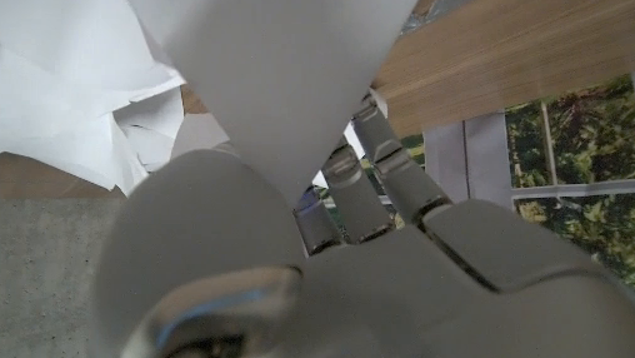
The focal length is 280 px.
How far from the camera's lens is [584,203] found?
0.324 metres

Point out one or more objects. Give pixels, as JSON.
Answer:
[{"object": "paper", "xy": [264, 56]}]

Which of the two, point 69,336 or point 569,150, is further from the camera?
point 69,336

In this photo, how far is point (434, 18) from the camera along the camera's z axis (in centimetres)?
18.2

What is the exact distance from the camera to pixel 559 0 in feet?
0.603

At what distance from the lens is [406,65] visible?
23.6cm

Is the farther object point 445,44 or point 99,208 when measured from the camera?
point 99,208

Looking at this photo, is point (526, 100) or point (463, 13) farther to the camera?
point (526, 100)

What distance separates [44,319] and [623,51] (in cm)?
104.8

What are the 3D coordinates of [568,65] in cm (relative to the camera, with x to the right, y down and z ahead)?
(23.3, -9.7, 28.0)

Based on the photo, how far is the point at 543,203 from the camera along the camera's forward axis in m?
0.344

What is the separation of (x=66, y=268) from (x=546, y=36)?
957 mm

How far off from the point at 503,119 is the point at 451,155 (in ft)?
0.235

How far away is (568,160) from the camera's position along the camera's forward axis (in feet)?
1.108

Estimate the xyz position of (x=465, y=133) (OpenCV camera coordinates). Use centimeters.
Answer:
(20.4, -5.9, 40.7)

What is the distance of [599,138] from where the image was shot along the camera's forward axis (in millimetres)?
324

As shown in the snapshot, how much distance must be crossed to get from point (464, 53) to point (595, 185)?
0.220m

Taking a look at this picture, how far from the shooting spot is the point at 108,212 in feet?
2.436
